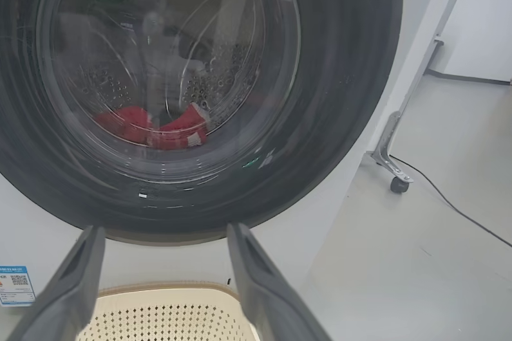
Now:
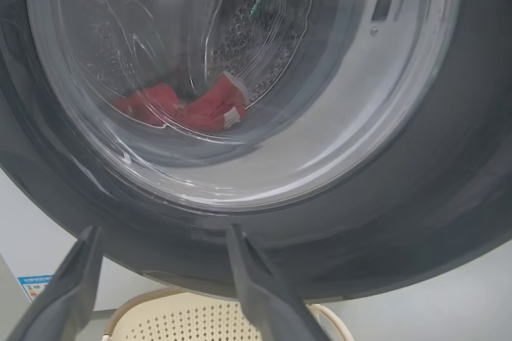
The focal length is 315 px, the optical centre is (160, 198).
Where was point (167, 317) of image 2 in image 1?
[122, 313]
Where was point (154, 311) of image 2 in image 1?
[111, 306]
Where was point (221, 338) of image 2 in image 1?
[170, 336]
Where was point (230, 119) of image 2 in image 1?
[193, 142]
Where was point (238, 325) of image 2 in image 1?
[192, 326]
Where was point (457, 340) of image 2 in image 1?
out of view
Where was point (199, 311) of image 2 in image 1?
[152, 309]
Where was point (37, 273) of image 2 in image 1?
[5, 263]
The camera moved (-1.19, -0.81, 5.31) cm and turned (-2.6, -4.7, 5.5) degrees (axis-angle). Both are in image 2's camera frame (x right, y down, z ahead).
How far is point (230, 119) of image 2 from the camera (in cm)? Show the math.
Same point in image 1: (193, 142)
Lens distortion: small
With the camera's turn undone = (193, 142) rotated by (2.6, 4.7, -5.5) degrees = (213, 122)
Parallax in x = 213 - 230 = -17 px
Pixels from centre = 213 - 160 = 53 px
Depth = (focal length * move right - pixels from centre * move ahead) / parallax = (315 * (-1.19) - 53 * 5.31) / (-17) = (-374.85 - 281.43) / (-17) = -656.28 / (-17) = 38.6 cm
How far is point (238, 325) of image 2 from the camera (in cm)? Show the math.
Same point in image 1: (192, 326)
Lens distortion: small
With the camera's turn undone = (192, 326) rotated by (2.6, 4.7, -5.5) degrees = (229, 306)
Parallax in y = 306 - 325 = -19 px
Pixels from centre = 306 - 198 = 108 px
Depth = (focal length * move down - pixels from centre * move ahead) / parallax = (315 * (-0.81) - 108 * 5.31) / (-19) = (-255.15 - 573.48) / (-19) = -828.63 / (-19) = 43.6 cm
